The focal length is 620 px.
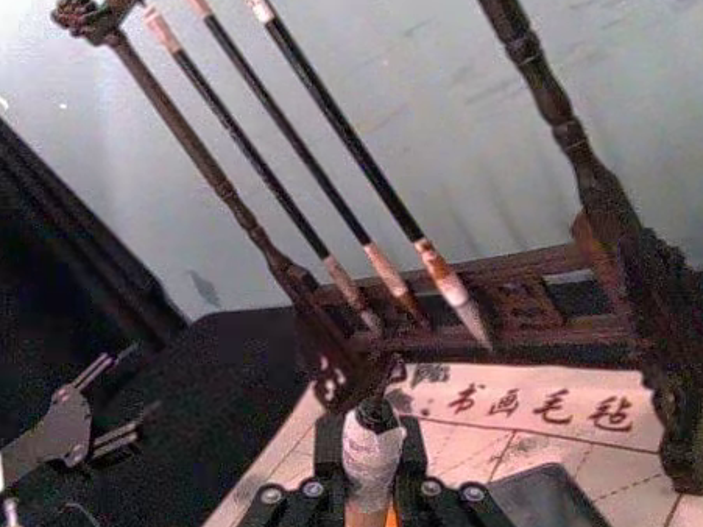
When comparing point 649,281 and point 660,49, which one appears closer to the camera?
point 649,281

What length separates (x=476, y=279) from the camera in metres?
0.340

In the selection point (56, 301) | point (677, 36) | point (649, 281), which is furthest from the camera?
point (56, 301)

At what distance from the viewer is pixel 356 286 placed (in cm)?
40.5

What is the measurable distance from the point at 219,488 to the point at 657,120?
0.437 metres

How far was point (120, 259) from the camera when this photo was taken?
100.9 cm

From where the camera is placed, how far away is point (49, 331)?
96.7 cm

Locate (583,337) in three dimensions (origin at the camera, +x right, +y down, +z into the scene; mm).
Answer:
(120, 38, 321)

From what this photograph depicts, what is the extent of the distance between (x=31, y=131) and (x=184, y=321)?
39.1 cm

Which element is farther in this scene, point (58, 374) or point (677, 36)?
point (58, 374)

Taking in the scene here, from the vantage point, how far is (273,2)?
452mm

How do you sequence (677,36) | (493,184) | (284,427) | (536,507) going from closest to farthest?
1. (536,507)
2. (677,36)
3. (493,184)
4. (284,427)

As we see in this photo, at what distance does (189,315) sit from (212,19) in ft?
2.631

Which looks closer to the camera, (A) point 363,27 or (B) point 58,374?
(A) point 363,27

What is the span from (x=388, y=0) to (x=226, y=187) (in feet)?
0.545

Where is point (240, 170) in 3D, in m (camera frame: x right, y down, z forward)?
(-0.116, -0.098, 0.640)

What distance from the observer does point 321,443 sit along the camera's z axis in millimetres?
150

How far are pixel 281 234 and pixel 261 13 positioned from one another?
1.326ft

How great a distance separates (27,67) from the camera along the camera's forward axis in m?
0.775

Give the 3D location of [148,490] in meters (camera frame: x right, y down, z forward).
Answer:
(-0.202, 0.226, 0.613)

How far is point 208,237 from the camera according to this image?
2.655ft

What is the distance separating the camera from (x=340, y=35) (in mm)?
437

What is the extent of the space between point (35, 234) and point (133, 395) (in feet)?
1.004
